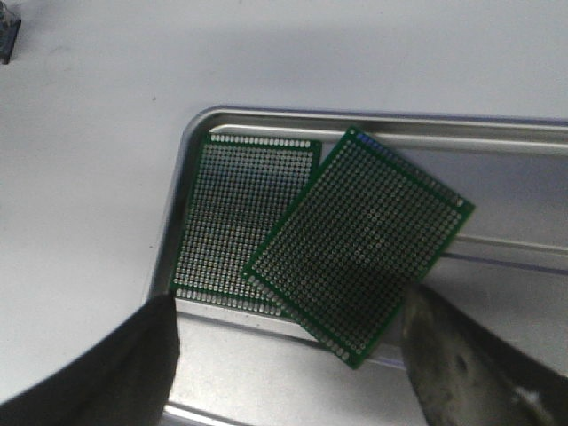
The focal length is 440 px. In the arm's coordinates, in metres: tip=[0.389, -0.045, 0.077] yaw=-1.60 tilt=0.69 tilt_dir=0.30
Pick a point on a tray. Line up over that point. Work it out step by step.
Tray: pixel (251, 368)
Where the gripper would land: (334, 325)
Gap right in the image ≈ -0.037 m
Gap up in the image ≈ -0.016 m
Image right, in the arm's axes = (cos(yaw), sin(yaw)) = (cos(-1.60), sin(-1.60)) = (-0.029, -1.000)
Image up, in the arm's axes = (-sin(yaw), cos(yaw)) = (1.000, -0.029)
Move = gap right × image right + gap up × image up = -0.037 × (-0.029, -1.000) + (-0.016) × (1.000, -0.029) = (-0.015, 0.037) m
Target = tip + move = (0.389, -0.045) + (-0.015, 0.037) = (0.374, -0.008) m
Distance to move = √((-0.015)² + 0.037²) = 0.040 m
Lined up already (within 0.02 m)? 0.040 ≥ 0.02, so no
